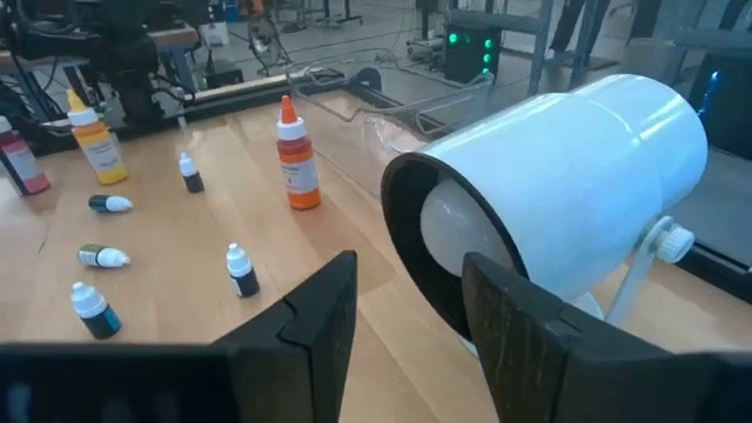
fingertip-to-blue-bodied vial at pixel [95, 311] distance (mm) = 269
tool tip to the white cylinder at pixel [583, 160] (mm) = 104
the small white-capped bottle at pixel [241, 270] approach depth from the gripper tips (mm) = 161
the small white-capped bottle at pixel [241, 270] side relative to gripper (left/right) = left
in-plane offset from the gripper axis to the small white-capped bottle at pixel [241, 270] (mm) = left 113 / down 90
